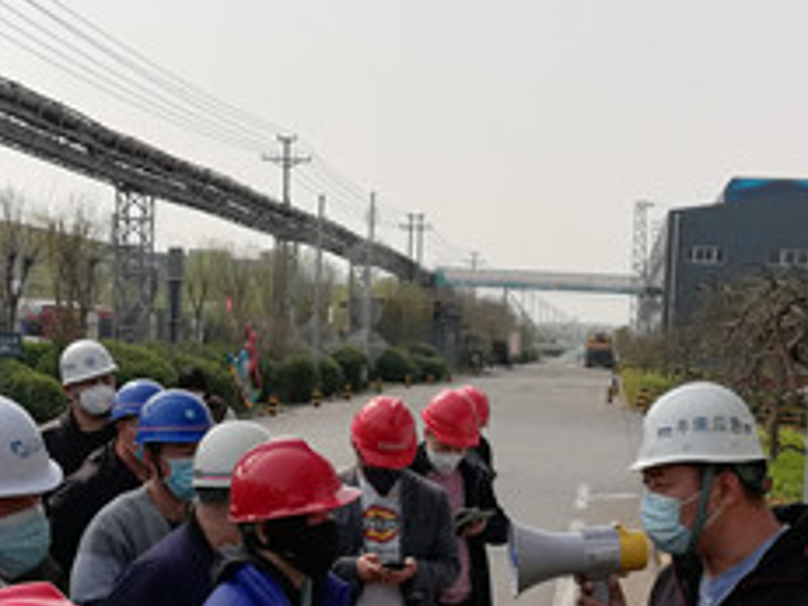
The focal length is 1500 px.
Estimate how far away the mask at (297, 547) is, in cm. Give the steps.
Edges: (264, 545), (339, 545)
Physical span ≈ 16.2 cm
Apparent span = 339 - 264 = 75 px
Distance from the camera = focal length · physical span / apparent span = 1500 · 16.2 / 75 = 324.0 cm
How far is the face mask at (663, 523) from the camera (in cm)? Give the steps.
Edges: (648, 491), (679, 555)
Physical span ≈ 13.8 cm
Apparent span = √((679 - 648)² + (555 - 491)²) = 71 px
Distance from the camera = focal length · physical span / apparent span = 1500 · 13.8 / 71 = 291.5 cm
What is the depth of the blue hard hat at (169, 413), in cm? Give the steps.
Edges: (138, 421), (213, 420)
Physical span ≈ 21.4 cm
Apparent span = √((213 - 138)² + (421 - 420)²) = 75 px
Distance from the camera = focal length · physical span / apparent span = 1500 · 21.4 / 75 = 428.0 cm
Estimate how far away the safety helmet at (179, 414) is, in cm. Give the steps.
Edges: (137, 421), (214, 421)
Physical span ≈ 21.7 cm
Apparent span = 214 - 137 = 77 px
Distance from the camera = focal length · physical span / apparent span = 1500 · 21.7 / 77 = 422.7 cm
